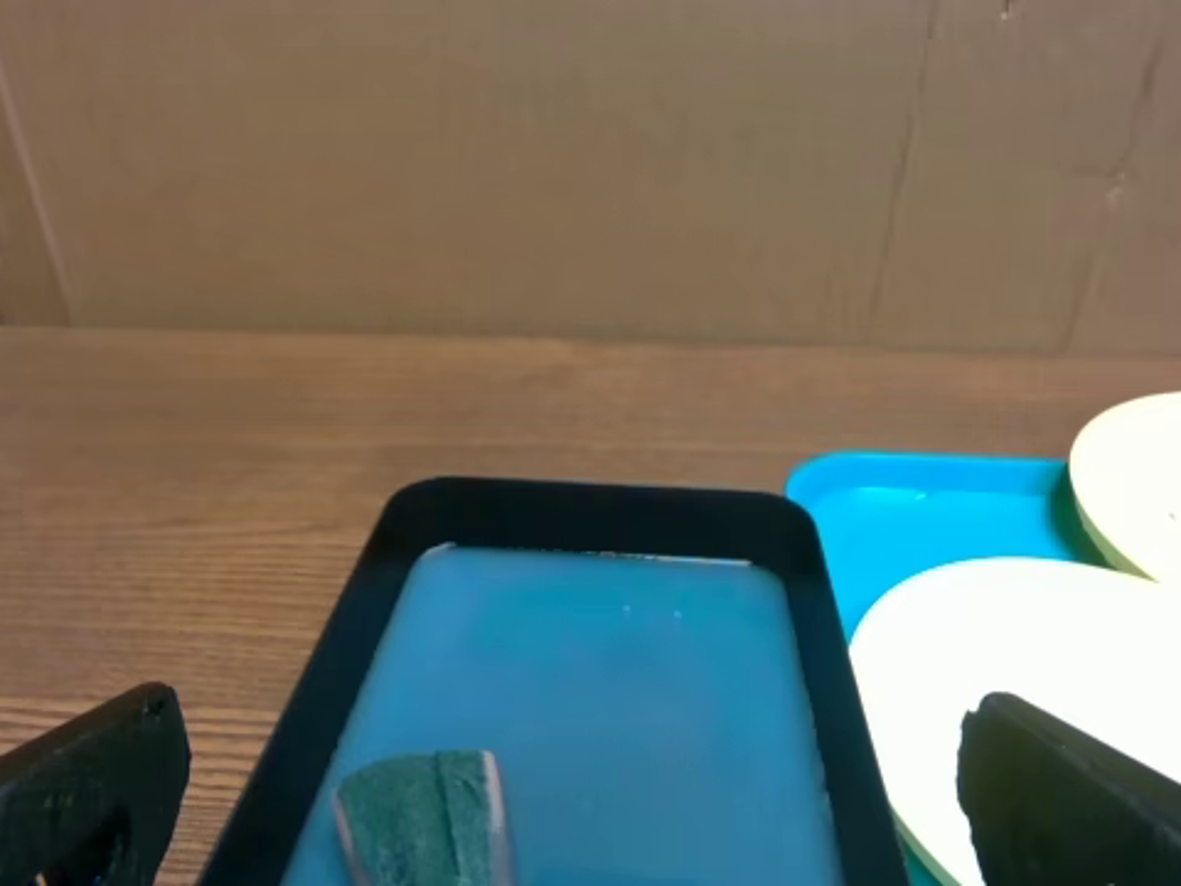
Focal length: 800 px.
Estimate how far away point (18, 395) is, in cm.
53.9
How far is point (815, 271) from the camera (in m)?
0.581
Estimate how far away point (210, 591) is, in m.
0.365
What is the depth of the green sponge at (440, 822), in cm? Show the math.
True span ≈ 4.7 cm
Endpoints: (340, 832), (502, 816)
Span in the image = √((502 - 340)² + (832 - 816)²) = 163 px
Depth = focal length × true span / span in the image = 800 × 4.7 / 163 = 23.1 cm
